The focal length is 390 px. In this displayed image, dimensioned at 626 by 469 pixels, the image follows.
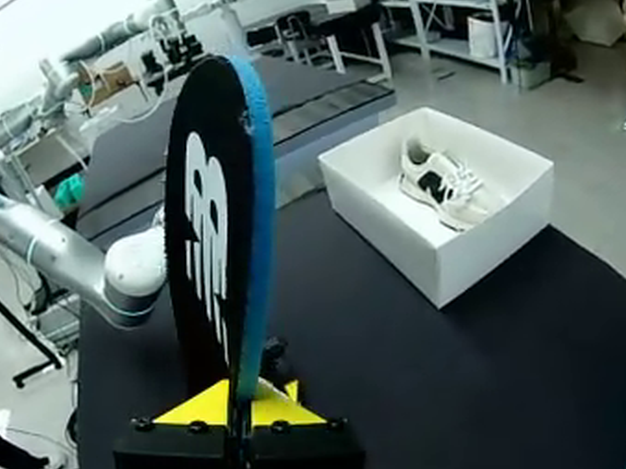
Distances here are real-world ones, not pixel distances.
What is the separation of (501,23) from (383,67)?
4.653ft

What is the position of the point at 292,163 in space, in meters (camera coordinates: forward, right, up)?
(1.116, -0.056, 0.207)

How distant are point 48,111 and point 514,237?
161.4 centimetres

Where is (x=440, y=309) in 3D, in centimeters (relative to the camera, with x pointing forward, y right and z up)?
(61.2, 21.4, -12.1)

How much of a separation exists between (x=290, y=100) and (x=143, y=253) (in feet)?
3.918

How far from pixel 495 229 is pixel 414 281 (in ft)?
0.550

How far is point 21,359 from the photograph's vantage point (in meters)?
1.897

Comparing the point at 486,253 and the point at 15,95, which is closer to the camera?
the point at 486,253

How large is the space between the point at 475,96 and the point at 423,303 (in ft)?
9.328

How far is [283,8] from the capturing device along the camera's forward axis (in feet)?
13.951

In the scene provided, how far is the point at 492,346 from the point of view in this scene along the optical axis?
1.747 ft

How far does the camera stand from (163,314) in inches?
30.37

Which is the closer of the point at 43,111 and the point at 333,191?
the point at 333,191

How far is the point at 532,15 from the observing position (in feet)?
8.564

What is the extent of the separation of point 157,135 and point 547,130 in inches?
97.50

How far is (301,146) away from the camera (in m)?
1.313

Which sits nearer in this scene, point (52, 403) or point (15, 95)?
point (52, 403)

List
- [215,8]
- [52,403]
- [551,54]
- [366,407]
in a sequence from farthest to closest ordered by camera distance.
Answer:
[215,8] → [551,54] → [52,403] → [366,407]

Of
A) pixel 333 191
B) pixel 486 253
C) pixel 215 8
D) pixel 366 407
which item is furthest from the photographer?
pixel 215 8

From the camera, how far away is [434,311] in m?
0.612

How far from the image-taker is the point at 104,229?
1.165 m

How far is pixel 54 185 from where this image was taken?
13.118 ft

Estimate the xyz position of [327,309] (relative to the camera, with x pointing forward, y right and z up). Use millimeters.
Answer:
(677, 28, -131)
